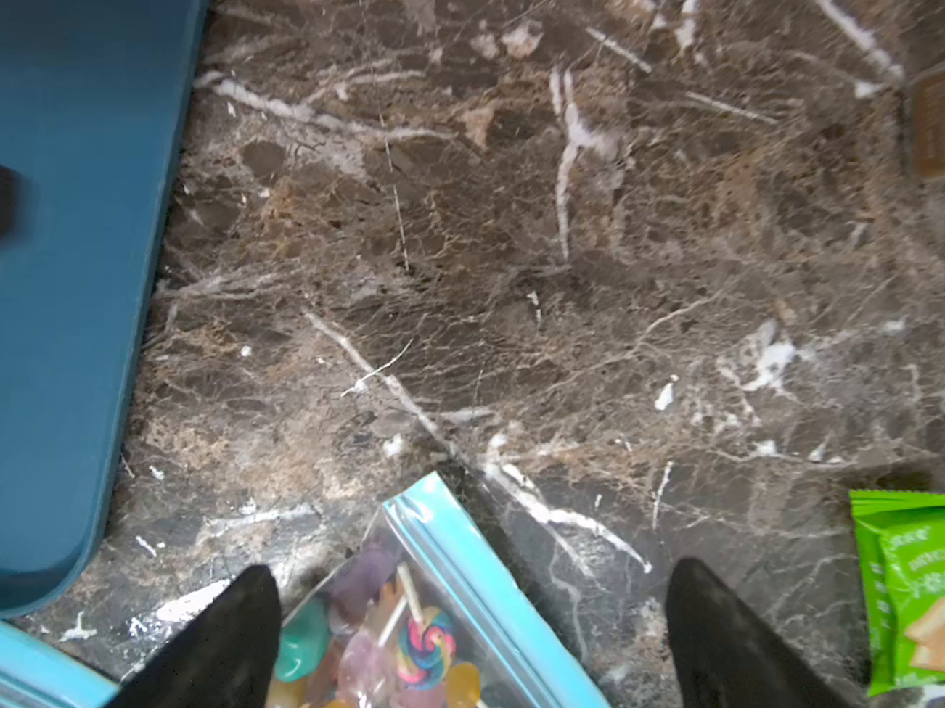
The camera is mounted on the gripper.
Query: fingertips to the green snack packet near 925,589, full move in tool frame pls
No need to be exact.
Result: 0.18 meters right; 0.09 meters down; 0.06 meters forward
